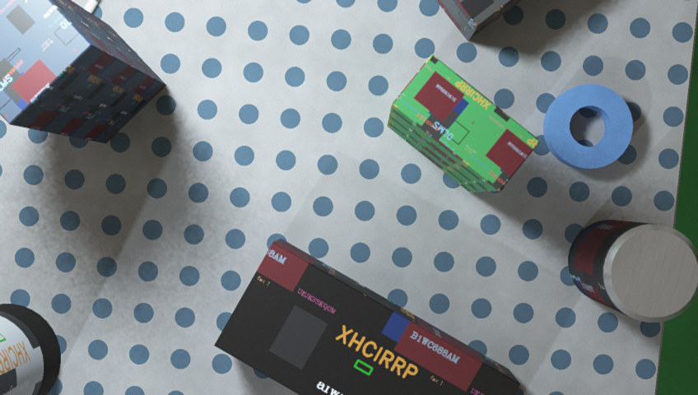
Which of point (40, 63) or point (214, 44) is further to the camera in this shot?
point (214, 44)

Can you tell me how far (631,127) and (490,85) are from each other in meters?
0.11

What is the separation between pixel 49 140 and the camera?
75.4 centimetres

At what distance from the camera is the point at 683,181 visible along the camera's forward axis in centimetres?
146.5

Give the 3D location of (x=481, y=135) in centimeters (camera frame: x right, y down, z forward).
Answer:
(8.0, -3.8, 56.4)

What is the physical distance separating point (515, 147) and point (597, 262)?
13.1cm

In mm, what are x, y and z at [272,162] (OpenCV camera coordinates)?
(-62, -28, 750)

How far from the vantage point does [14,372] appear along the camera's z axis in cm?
65.7

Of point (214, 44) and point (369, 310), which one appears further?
point (214, 44)

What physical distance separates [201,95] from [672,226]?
0.39 metres

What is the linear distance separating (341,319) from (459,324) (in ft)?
0.36

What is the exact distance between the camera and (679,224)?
1466mm

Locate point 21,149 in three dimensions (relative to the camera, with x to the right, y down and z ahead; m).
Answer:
(-0.264, -0.039, 0.755)

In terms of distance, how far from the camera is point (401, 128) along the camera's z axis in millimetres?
674

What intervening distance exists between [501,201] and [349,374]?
0.607 ft

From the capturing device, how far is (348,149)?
748 mm

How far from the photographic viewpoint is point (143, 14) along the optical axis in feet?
2.47

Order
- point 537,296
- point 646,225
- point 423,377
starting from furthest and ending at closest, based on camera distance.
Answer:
point 537,296, point 423,377, point 646,225

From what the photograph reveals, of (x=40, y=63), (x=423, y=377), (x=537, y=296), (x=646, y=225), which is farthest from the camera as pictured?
(x=537, y=296)

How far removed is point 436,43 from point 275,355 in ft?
0.91

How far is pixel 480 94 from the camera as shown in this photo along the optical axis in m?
0.56

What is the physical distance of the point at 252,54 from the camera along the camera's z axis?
0.75m
